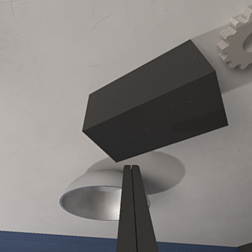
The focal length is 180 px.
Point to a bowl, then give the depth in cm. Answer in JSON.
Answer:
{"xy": [95, 197], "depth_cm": 29.7}

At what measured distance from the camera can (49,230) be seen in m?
0.481

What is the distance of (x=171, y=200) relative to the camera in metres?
0.343

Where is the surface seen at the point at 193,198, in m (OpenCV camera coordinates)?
(0.124, 0.134, 0.336)

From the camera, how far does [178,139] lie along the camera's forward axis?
5.50 inches

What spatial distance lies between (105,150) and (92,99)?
4.6 cm

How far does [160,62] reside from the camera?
5.23 inches

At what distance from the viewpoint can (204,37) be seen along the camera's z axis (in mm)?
132

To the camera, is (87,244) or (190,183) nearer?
(190,183)

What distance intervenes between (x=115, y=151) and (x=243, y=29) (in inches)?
4.85

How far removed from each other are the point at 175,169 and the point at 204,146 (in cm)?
6.0

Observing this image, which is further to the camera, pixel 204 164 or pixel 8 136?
pixel 204 164

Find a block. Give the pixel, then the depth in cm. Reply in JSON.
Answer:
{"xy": [156, 105], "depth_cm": 11.5}

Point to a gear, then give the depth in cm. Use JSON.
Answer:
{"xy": [244, 28], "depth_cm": 12.0}

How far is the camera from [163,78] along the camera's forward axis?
11.9 centimetres

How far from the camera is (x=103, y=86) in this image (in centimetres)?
15.7

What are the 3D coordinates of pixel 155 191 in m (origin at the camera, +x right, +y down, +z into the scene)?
(0.051, 0.114, 0.313)

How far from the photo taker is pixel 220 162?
0.252 m

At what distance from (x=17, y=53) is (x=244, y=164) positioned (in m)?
0.298

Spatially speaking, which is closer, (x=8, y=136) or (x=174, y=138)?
(x=174, y=138)
